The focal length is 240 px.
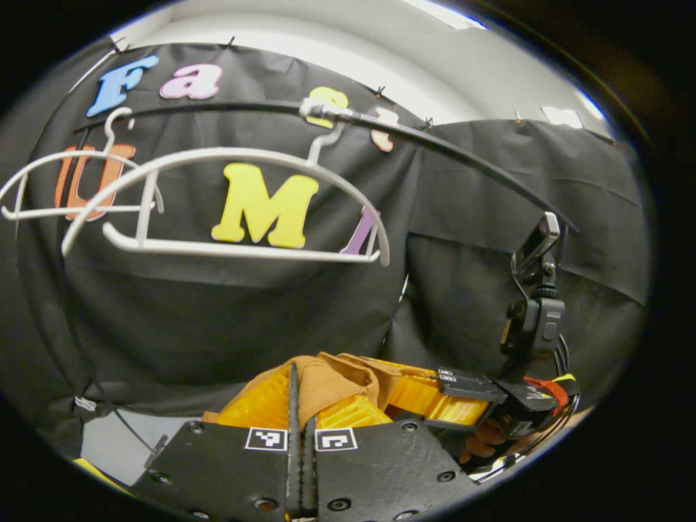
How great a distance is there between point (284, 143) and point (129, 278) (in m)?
0.699

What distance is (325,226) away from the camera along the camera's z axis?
81.0cm

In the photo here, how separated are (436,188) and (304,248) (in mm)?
658

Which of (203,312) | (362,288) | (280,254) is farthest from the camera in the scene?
(362,288)

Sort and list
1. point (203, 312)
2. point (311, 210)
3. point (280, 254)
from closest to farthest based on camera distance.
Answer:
point (280, 254) → point (203, 312) → point (311, 210)

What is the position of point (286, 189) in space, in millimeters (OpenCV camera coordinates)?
(-187, -260, 687)

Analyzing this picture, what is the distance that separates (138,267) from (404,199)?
3.357ft

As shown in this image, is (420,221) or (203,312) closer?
(203,312)

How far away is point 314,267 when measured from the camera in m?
0.793

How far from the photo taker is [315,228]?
80.0cm

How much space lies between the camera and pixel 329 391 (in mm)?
96

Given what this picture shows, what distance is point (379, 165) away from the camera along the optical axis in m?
0.897

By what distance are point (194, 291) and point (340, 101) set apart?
0.947 meters

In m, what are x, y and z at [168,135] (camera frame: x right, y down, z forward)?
(-0.513, -0.449, 0.442)

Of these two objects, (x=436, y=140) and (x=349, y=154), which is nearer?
(x=436, y=140)

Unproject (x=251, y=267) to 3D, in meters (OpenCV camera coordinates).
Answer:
(-0.293, 0.023, 0.661)

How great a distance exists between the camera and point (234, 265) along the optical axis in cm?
62.9

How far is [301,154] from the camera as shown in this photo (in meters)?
0.704

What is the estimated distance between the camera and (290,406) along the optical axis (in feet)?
0.268

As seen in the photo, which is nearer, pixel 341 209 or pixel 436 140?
pixel 436 140

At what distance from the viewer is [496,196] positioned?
720mm

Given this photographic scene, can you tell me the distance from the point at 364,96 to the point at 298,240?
77.7cm

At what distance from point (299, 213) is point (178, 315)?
0.551 meters
